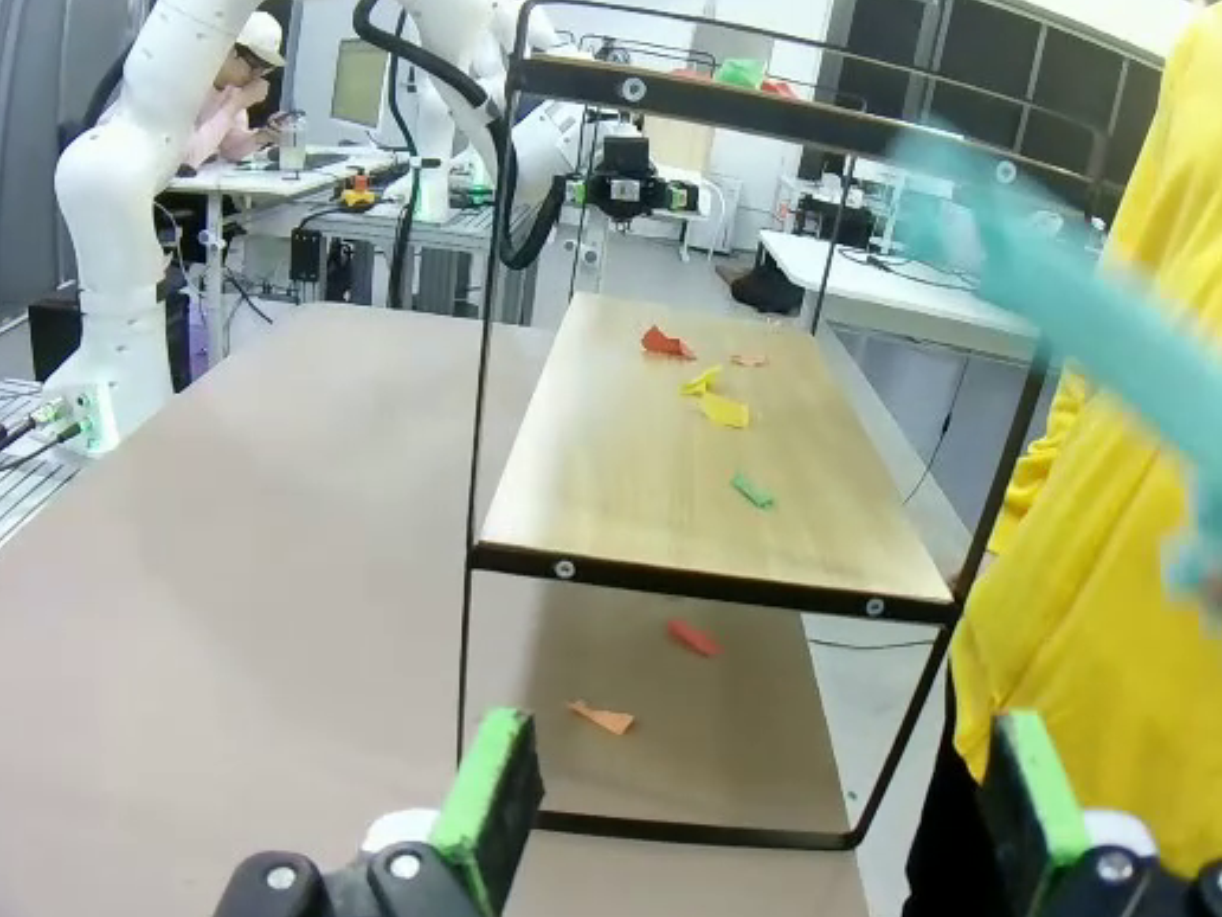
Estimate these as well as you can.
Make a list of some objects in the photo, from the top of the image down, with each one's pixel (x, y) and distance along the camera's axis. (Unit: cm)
1. white desk: [216, 181]; 221.5 cm
2. white desk: [858, 295]; 179.0 cm
3. orange paper scrap: [723, 411]; 49.8 cm
4. orange paper scrap: [687, 636]; 56.5 cm

